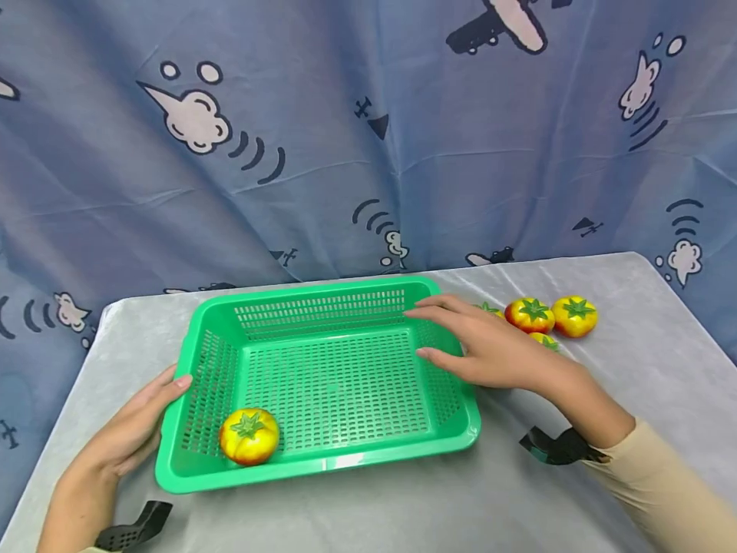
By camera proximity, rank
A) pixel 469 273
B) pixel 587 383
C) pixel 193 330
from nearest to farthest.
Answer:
1. pixel 587 383
2. pixel 193 330
3. pixel 469 273

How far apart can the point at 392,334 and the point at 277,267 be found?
9.38 inches

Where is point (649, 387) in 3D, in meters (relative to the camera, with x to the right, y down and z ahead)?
(0.416, 0.183, 0.512)

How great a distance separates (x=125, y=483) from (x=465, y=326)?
18.86 inches

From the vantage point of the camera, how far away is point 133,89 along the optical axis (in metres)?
0.415

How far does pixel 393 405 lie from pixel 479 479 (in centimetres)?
14.8

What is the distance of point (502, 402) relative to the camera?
1.671 ft

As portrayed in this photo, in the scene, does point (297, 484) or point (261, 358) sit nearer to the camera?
point (297, 484)

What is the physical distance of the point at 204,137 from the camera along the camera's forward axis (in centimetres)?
45.6

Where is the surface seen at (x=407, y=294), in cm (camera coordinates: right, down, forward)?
(6.0, 3.0, 55.6)

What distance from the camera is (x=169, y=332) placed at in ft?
2.085

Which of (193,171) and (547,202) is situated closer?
(193,171)

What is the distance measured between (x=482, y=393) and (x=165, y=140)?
549 mm

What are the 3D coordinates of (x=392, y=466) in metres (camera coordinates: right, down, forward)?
(0.031, 0.265, 0.460)

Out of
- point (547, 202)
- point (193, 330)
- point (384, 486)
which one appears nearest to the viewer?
point (384, 486)

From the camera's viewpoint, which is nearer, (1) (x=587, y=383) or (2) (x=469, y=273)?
(1) (x=587, y=383)

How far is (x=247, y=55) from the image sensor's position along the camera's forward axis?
0.409m

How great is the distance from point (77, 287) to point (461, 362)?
2.136 feet

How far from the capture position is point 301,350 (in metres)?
0.590

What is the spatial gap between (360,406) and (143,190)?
443mm

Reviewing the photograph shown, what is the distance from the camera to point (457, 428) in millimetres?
407

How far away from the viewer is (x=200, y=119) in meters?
0.441

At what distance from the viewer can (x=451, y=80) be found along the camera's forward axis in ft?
1.505
